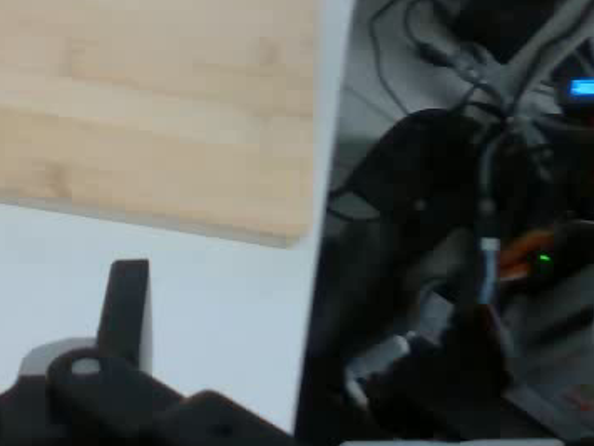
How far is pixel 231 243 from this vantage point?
51.8 cm

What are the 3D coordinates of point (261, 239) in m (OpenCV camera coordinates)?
(-0.018, 0.009, 0.525)

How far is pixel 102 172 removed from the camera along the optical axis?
0.506 metres

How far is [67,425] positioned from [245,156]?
16.04 inches

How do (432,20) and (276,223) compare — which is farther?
(432,20)

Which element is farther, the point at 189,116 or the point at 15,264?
the point at 189,116

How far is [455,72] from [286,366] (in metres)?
1.231

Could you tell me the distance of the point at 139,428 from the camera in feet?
0.401

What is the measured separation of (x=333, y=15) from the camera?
59.3 cm

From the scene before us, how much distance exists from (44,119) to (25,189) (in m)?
0.041

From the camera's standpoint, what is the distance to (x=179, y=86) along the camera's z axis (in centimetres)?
53.9

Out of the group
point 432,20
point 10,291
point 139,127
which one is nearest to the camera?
point 10,291

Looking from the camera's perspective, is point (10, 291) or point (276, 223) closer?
point (10, 291)

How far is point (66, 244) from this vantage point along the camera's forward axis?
489mm

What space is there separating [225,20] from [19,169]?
0.488 feet

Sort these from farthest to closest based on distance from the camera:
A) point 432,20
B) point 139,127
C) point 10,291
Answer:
1. point 432,20
2. point 139,127
3. point 10,291

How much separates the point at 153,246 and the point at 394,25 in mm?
1230

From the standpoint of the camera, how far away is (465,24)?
165.5cm

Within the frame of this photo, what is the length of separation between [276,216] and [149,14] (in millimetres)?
134

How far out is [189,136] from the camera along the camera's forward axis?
1.737 feet

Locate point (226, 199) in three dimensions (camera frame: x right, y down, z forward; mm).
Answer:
(-36, -12, 522)

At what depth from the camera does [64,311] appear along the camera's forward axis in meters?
0.477

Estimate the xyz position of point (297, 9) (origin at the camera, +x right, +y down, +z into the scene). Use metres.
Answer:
(0.000, -0.124, 0.581)
